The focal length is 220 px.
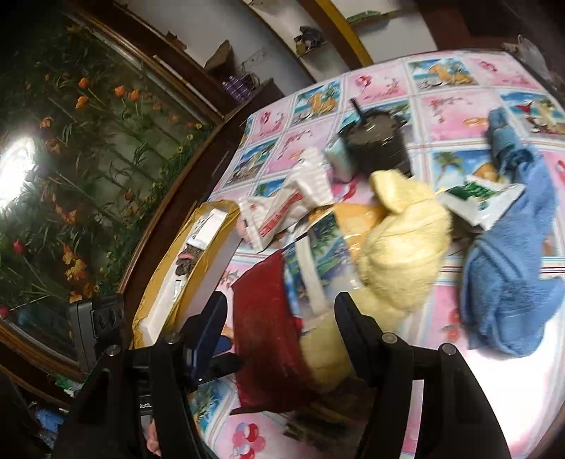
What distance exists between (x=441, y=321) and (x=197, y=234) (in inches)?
12.89

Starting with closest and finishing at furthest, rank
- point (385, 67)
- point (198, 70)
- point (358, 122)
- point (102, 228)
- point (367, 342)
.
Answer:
1. point (367, 342)
2. point (358, 122)
3. point (385, 67)
4. point (102, 228)
5. point (198, 70)

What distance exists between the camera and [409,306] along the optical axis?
4.64 inches

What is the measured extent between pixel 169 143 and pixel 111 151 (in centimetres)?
37.7

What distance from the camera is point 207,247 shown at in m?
0.281

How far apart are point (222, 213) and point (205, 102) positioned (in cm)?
127.6

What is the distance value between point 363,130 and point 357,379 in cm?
22.0

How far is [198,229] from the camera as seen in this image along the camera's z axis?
327 mm

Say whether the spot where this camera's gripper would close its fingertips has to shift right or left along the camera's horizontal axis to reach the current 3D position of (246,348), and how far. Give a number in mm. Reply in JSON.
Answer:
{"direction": "left", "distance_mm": 31}

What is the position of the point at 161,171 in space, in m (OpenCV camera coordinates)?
(-0.685, -0.395, 1.081)

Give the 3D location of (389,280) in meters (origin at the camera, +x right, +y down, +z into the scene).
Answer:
(0.066, 0.025, 0.118)

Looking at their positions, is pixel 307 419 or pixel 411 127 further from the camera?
pixel 411 127

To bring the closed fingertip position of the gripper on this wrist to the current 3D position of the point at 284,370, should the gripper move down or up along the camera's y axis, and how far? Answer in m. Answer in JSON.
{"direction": "down", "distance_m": 0.063}

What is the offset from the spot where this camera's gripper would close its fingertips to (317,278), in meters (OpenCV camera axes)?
(0.029, -0.005, 0.044)

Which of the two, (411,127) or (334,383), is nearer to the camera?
(334,383)

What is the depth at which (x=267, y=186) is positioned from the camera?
35.9cm

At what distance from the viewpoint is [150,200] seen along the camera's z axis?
1015 millimetres

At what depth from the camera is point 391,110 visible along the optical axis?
26.2 centimetres

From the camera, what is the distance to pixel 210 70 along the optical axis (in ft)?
3.853

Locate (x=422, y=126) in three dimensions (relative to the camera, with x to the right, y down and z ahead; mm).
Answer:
(185, -146, 209)

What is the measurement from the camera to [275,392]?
0.466 ft

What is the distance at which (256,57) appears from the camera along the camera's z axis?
4.068ft

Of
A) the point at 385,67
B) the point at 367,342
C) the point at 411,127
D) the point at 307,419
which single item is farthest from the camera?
the point at 385,67

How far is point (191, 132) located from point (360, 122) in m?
1.304

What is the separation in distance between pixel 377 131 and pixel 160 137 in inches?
51.99

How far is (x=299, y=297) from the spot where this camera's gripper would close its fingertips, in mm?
51

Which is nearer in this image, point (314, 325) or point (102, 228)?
point (314, 325)
